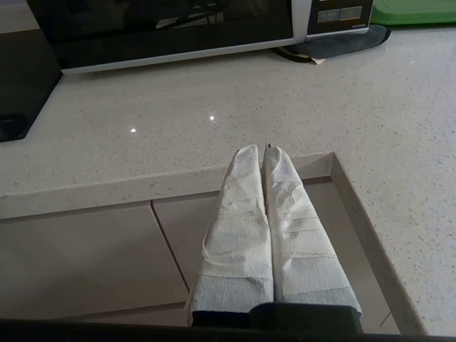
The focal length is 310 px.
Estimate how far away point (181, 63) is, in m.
0.518
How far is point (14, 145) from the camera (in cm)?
42.1
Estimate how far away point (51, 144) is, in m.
0.412
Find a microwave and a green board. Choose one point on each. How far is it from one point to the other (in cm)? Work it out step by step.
Microwave: pixel (105, 34), depth ≈ 43.9 cm
Green board: pixel (451, 15), depth ≈ 51.1 cm
Difference in the image plane ≈ 55.4 cm
Depth difference = 51.1 - 43.9 = 7.2 cm
Distance = √(difference in the image plane² + depth difference²) = √(55.4² + 7.2²) = 55.9 cm
